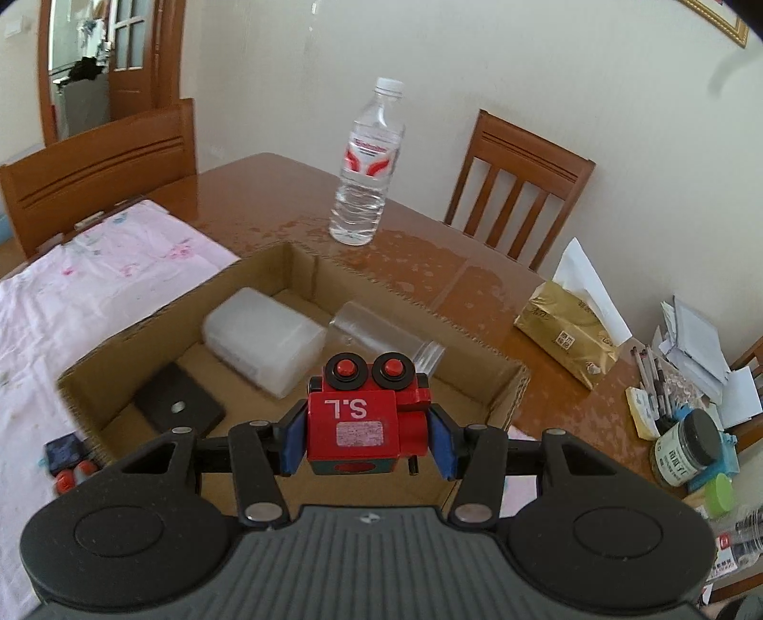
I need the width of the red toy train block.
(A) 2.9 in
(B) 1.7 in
(B)
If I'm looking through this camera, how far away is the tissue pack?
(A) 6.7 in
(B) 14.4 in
(B)
